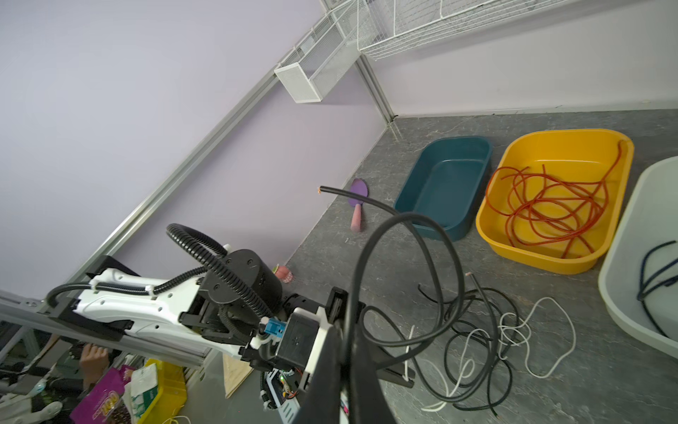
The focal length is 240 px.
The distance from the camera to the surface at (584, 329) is 32.0 centimeters.
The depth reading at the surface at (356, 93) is 86.2 centimeters.
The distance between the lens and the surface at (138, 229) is 57.5 centimeters.
